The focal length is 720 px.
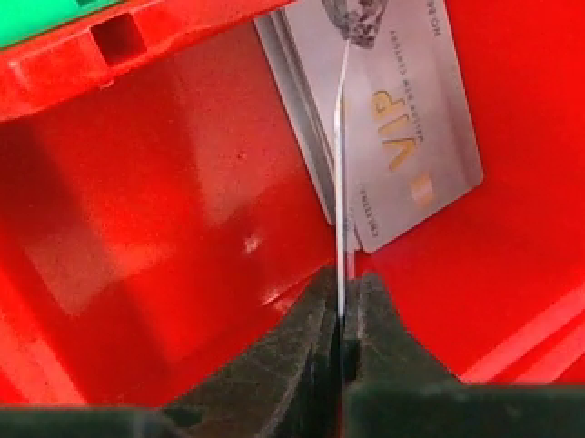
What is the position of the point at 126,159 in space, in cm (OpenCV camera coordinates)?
(-4.5, -1.6, 20.1)

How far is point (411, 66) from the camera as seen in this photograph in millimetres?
221

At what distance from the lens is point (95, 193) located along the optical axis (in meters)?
0.199

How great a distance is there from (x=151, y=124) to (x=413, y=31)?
3.31 inches

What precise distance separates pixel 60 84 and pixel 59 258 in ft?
0.312

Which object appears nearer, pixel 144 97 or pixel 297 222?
pixel 144 97

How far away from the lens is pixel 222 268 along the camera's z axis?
223 millimetres

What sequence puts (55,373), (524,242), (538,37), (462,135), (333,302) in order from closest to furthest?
(333,302) < (55,373) < (538,37) < (524,242) < (462,135)

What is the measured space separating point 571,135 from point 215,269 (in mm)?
114

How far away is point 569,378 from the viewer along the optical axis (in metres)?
0.253

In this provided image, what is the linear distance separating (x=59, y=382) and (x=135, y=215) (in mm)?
56

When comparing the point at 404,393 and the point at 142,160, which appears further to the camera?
the point at 142,160

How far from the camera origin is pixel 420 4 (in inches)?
8.52

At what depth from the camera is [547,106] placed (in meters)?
0.203

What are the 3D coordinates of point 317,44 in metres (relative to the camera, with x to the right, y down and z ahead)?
(0.007, -0.050, 0.205)

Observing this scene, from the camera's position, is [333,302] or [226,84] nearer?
[333,302]

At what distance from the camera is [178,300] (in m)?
0.219

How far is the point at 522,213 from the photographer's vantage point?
0.229m

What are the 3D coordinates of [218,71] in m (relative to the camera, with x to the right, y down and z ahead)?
(-0.020, -0.042, 0.205)

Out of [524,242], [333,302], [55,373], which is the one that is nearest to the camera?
[333,302]

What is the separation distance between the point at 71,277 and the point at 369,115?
0.098m

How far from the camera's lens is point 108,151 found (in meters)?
0.198

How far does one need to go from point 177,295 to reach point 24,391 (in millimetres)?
62
